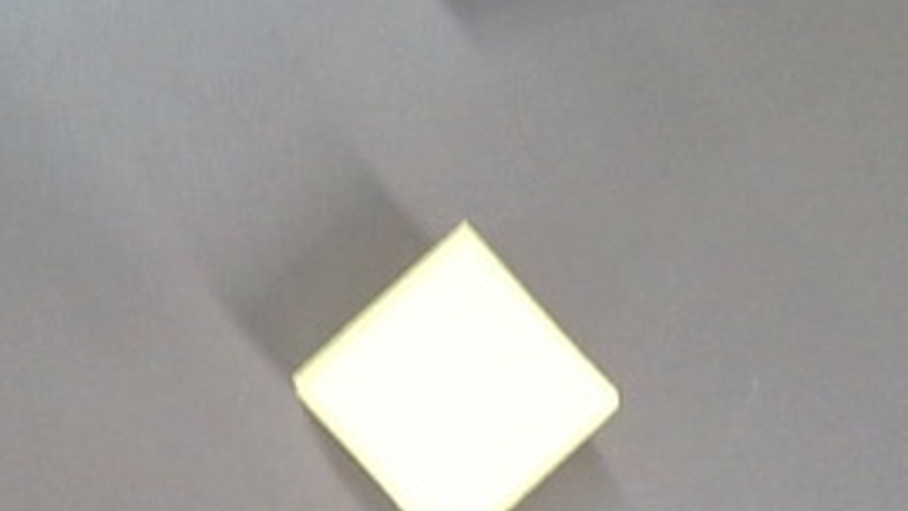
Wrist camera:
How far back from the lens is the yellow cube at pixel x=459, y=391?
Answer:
Roughly 0.334 metres
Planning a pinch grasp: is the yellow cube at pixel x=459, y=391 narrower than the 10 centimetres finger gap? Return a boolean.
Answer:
True
